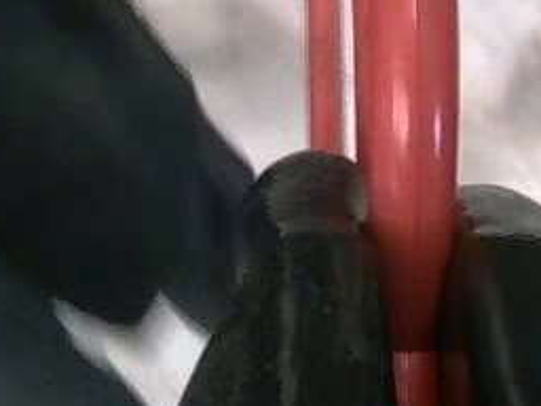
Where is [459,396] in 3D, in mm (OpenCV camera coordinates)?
(15, 15, 70)

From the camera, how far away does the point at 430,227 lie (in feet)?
0.255

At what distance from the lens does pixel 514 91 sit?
820 mm

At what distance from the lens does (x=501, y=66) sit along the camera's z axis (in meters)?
0.830

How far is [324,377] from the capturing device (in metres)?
0.062

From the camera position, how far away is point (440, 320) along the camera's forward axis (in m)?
0.077

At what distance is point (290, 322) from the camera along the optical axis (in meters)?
0.065

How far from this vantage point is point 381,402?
0.062m

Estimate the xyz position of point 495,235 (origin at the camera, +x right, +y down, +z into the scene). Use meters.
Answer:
(0.020, 0.003, 0.075)

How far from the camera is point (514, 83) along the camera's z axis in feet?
2.700

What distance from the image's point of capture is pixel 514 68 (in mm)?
828
